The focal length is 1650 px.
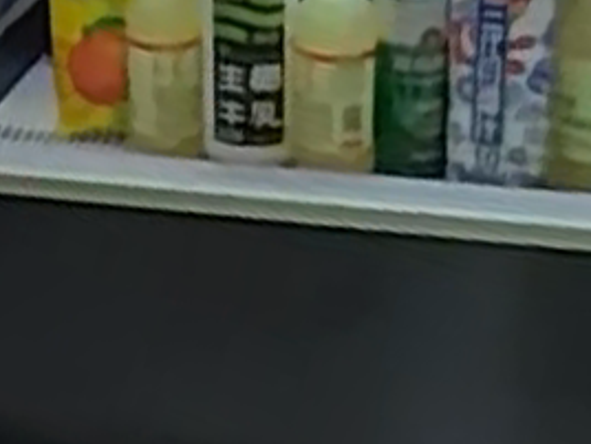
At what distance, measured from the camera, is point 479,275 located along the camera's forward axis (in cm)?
121.8

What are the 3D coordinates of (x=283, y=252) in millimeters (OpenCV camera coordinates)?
(-9, 23, 1250)

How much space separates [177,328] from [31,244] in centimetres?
13.4

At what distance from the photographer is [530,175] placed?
1275mm

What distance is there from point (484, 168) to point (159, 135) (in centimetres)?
25.8

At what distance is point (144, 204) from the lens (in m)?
1.255

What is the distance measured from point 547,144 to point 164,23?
0.313 m

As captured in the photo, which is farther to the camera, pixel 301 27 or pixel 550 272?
pixel 301 27

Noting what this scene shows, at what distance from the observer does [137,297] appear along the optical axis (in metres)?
1.308

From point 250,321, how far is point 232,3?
249 millimetres

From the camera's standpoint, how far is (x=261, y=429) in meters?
1.351

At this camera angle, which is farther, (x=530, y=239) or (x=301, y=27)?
(x=301, y=27)

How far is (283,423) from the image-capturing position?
1.344 m

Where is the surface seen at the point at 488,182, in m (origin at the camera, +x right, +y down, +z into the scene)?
(0.145, -0.030, 1.254)

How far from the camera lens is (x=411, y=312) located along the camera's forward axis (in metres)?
1.257

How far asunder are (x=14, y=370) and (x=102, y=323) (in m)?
0.099

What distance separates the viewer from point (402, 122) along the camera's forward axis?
1.306 meters

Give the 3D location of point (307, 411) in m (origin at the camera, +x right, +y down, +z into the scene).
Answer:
(0.010, 0.153, 1.333)

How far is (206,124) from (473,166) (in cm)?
21.1

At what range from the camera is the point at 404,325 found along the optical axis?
1.268 metres
